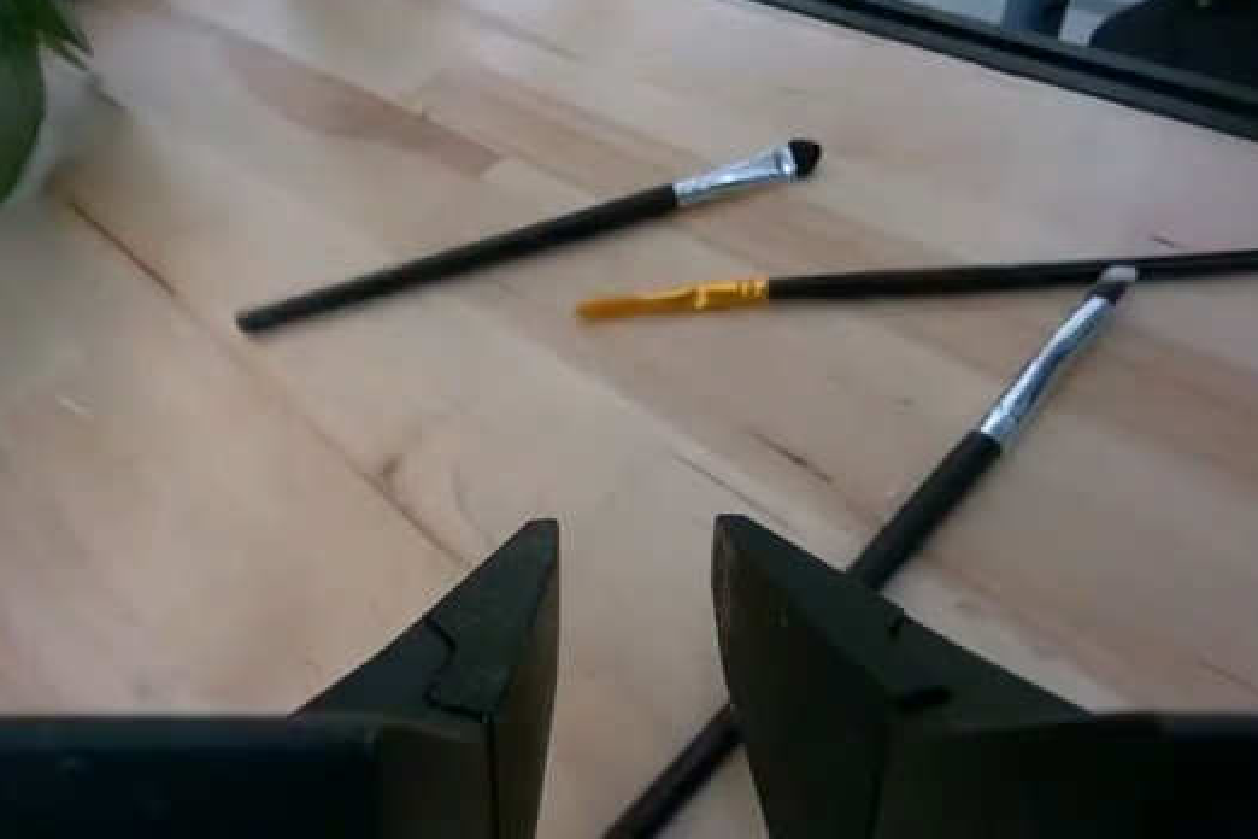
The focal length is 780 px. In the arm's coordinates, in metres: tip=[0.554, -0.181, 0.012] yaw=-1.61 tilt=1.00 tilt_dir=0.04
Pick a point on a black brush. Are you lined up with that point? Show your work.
Black brush: pixel (514, 242)
Spot straight below the gripper: (645, 618)
Gap right in the image ≈ -0.025 m
Gap up in the image ≈ 0.092 m
Image right, in the arm's axes = (cos(yaw), sin(yaw)) = (cos(-1.61), sin(-1.61)) = (-0.039, -0.999)
Image up, in the arm's axes = (-sin(yaw), cos(yaw)) = (0.999, -0.039)
Move = gap right × image right + gap up × image up = -0.025 × (-0.039, -0.999) + 0.092 × (0.999, -0.039) = (0.093, 0.021) m
Target = tip + move = (0.554, -0.181) + (0.093, 0.021) = (0.647, -0.160) m
Distance to move = √(0.093² + 0.021²) = 0.095 m
Lined up (within 0.02 m)? 0.095 ≥ 0.02, so no
